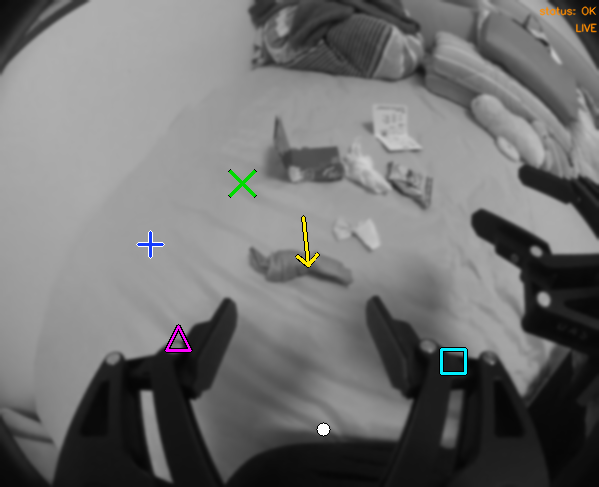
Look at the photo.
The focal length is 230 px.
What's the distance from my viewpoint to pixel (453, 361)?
Approx. 6.5 cm.
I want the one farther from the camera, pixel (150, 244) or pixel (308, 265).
Pixel (150, 244).
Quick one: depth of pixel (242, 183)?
Approx. 37.2 cm.
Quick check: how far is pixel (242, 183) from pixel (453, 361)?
Approx. 37.5 cm.
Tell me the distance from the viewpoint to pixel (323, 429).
Approx. 20.0 cm.
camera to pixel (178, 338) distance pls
Approx. 25.7 cm.
